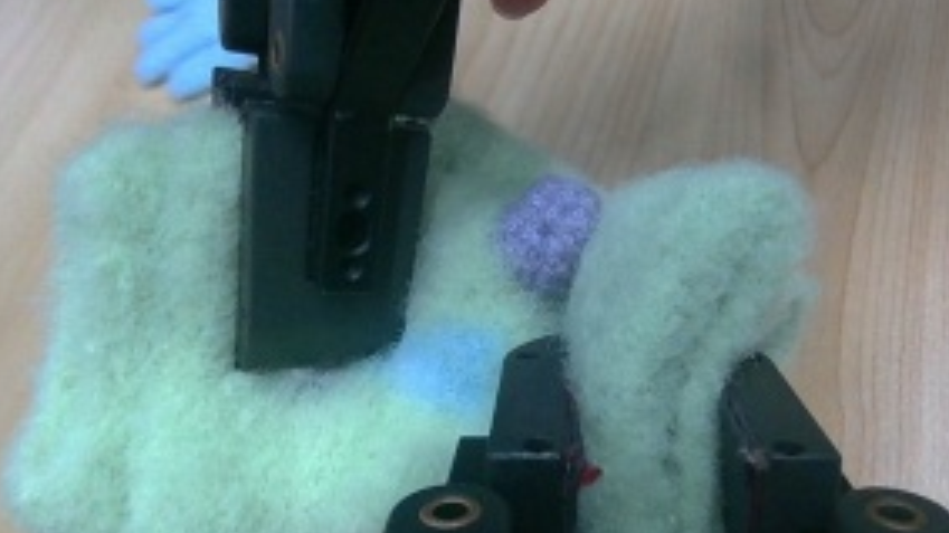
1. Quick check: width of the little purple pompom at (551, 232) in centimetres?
1.1
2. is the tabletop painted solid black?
No, it's a light wood-grain surface.
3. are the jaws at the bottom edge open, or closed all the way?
open, with fuzzy material between them
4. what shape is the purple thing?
roughly round
